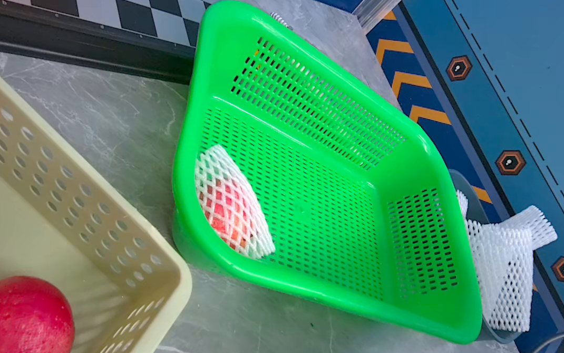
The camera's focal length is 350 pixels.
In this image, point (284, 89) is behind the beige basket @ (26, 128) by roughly 23 cm.
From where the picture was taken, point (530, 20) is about 66 cm away.
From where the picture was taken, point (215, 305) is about 30 cm away.
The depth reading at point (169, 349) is 26 cm.
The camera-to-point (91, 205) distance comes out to 22 cm.
